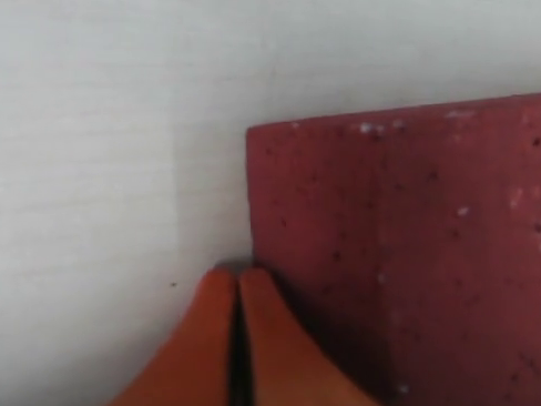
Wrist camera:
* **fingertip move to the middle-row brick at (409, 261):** right 3 centimeters / up 3 centimeters / back 3 centimeters
